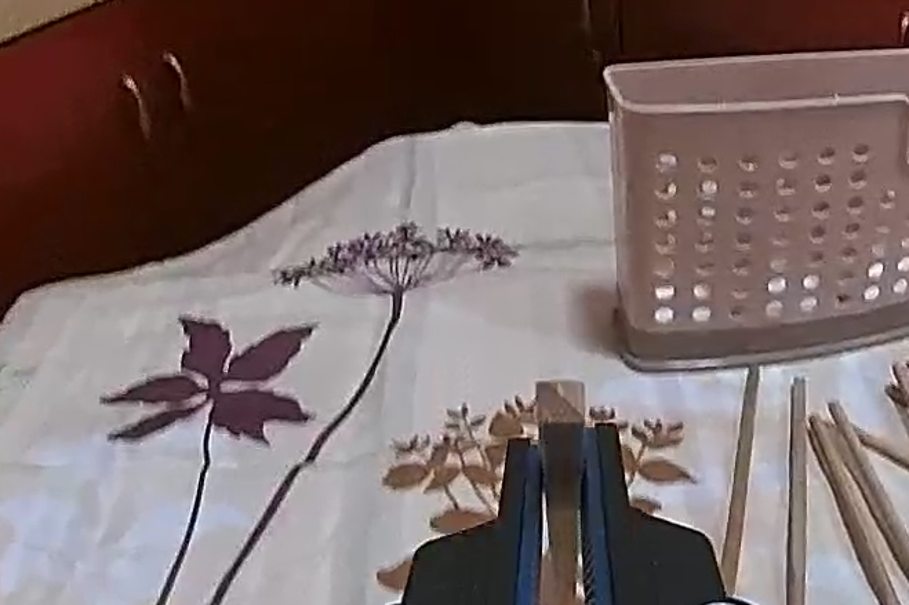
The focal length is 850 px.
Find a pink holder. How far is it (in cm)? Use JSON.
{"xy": [778, 208], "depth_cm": 38.8}
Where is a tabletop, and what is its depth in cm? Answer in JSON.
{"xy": [109, 320], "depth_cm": 50.1}
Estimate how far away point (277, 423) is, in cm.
41.0
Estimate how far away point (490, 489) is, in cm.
37.1
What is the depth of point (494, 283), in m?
0.516
